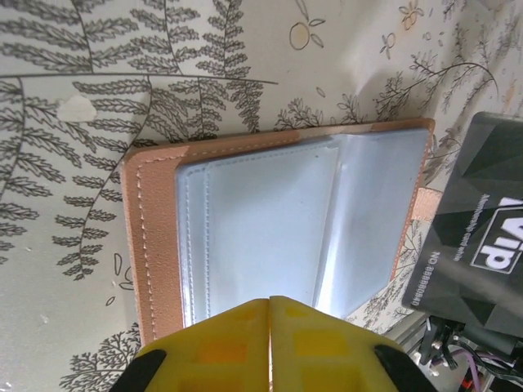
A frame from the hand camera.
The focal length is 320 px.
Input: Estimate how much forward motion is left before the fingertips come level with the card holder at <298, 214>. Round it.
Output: The gripper's remaining advance to be level with the card holder at <298, 214> is 3 centimetres.
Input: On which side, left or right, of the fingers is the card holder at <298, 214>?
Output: Aligning the TCP with the card holder at <298, 214> requires a shift to the right.
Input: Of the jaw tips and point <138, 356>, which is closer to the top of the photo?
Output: The jaw tips are nearer the top of the photo than point <138, 356>.
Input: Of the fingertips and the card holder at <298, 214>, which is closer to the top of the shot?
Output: The card holder at <298, 214> is closer to the top edge than the fingertips.
